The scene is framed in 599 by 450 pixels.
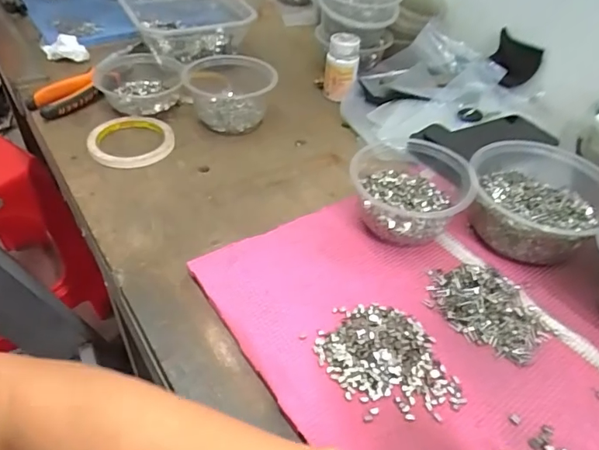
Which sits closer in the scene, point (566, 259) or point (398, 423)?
point (398, 423)

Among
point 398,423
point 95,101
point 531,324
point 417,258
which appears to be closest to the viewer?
point 398,423

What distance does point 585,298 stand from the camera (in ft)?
1.42

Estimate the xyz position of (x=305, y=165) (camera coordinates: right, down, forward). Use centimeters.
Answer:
(0.7, -7.0, 56.9)

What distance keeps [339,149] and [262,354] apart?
311 mm

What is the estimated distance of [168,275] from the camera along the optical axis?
43.5cm

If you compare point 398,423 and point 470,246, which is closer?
point 398,423

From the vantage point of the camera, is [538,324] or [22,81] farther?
[22,81]

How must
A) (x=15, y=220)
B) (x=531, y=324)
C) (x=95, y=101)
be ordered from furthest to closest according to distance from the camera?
1. (x=15, y=220)
2. (x=95, y=101)
3. (x=531, y=324)

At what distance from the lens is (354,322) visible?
394 millimetres

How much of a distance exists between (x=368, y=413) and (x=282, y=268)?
144 millimetres

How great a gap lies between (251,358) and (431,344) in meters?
0.14

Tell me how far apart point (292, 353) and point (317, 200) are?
0.20 m

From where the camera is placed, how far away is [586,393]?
0.36 meters

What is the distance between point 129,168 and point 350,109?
0.980 feet

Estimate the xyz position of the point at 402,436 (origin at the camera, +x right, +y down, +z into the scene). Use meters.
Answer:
(0.071, 0.146, 0.334)

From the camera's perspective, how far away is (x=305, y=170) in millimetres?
565

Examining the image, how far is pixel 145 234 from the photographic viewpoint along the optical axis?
478mm

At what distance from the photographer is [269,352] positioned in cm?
37.8

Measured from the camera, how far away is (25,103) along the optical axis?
631 mm

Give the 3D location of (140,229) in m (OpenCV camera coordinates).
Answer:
(-0.159, 0.004, 0.482)

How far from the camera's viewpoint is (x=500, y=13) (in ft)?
2.32

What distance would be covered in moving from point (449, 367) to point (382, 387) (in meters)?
0.06
